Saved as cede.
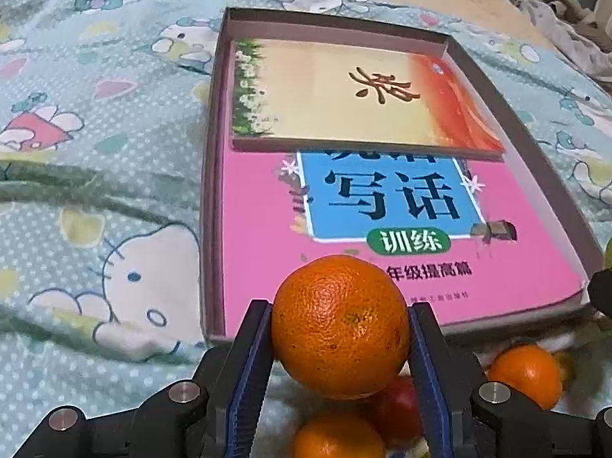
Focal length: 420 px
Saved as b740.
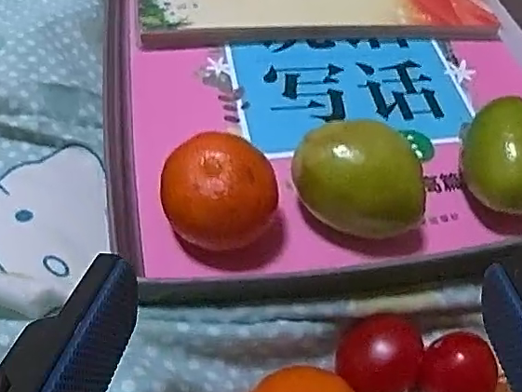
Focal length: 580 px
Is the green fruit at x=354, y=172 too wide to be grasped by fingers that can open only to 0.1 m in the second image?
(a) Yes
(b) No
b
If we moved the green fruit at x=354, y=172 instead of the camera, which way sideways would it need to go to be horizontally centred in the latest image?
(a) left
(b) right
a
